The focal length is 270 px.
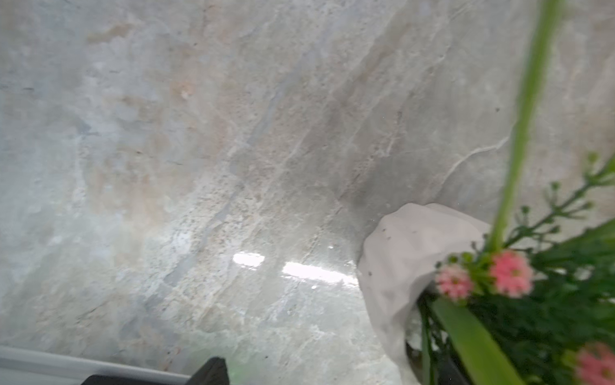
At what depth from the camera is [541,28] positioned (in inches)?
6.66

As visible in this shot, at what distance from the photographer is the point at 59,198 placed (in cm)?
19.6

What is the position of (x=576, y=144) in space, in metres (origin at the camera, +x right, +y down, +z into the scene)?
(0.190, -0.031, 0.177)

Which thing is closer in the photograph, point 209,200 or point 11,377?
point 209,200

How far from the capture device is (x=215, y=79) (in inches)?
7.18

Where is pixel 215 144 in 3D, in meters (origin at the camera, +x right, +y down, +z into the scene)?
(-0.059, -0.028, 0.187)

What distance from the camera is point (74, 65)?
18.5 cm

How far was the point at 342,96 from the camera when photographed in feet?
0.591

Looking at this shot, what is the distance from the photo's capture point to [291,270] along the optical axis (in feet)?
0.644

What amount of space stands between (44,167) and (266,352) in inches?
7.35

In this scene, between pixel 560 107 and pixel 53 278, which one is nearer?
pixel 560 107

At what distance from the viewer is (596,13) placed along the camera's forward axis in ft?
0.546

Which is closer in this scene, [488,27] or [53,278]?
[488,27]

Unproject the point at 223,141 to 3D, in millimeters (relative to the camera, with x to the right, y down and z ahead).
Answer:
(-54, -30, 187)

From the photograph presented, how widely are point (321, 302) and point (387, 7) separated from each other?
0.619 feet

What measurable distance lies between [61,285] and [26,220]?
0.046 m

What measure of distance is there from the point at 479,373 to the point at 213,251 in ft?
0.565

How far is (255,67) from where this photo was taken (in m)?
0.180

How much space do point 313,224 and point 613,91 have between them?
223 mm

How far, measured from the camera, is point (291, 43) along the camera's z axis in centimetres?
17.8

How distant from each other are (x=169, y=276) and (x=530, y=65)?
280mm
